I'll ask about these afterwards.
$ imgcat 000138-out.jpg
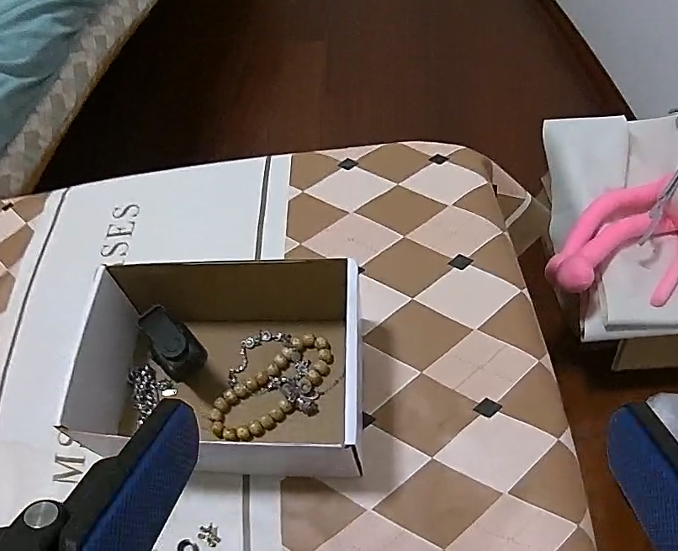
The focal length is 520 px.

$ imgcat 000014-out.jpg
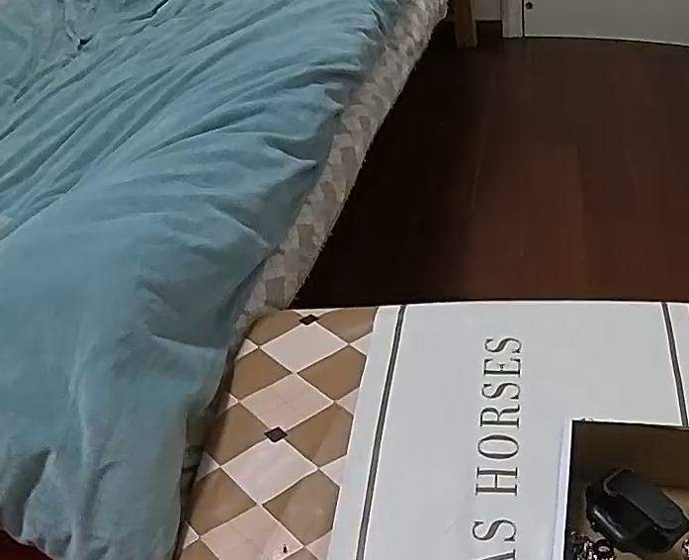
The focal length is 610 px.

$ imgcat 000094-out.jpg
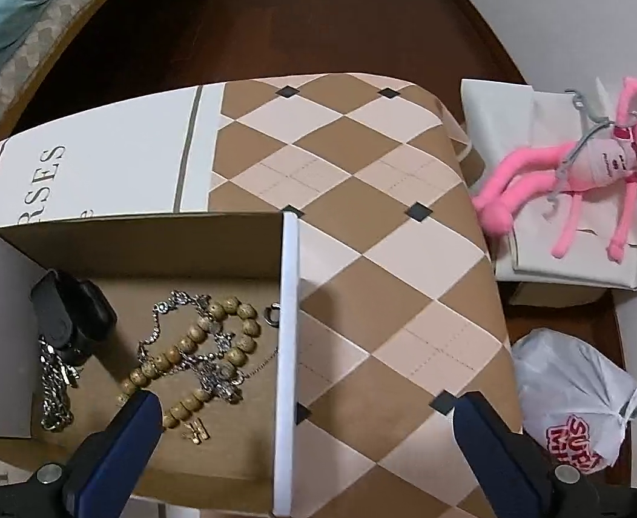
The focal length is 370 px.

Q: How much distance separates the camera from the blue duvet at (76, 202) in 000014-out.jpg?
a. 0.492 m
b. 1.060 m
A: a
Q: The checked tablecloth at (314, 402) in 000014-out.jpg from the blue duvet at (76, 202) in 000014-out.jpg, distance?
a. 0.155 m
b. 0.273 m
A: b
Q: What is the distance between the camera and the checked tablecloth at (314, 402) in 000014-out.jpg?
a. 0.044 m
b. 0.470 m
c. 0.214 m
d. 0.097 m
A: b
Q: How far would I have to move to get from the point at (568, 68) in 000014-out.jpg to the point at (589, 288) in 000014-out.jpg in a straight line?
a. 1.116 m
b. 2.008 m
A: a
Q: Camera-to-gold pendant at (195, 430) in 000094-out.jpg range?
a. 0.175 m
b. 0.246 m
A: a
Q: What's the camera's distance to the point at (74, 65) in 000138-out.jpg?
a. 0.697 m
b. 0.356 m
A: a
